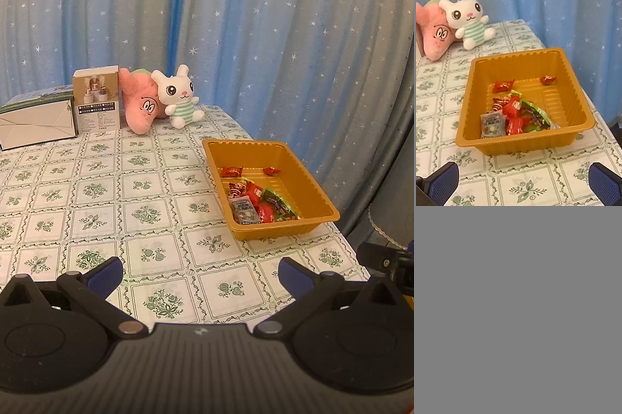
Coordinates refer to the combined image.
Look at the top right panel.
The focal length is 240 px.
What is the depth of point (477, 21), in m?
0.70
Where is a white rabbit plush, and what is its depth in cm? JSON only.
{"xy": [469, 20], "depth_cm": 67.7}
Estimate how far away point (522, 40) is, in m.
0.73
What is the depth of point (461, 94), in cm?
54.9
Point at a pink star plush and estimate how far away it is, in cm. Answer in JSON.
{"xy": [435, 35], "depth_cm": 69.4}
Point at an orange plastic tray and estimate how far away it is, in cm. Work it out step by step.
Position in the image: (575, 92)
Endpoints: (461, 110), (583, 93)
Size in the image = √((583 − 461)² + (110 − 93)²) = 123 px
Real size ≈ 21.5 cm
Depth = focal length × real size / size in the image = 240 × 21.5 / 123 = 42.0 cm
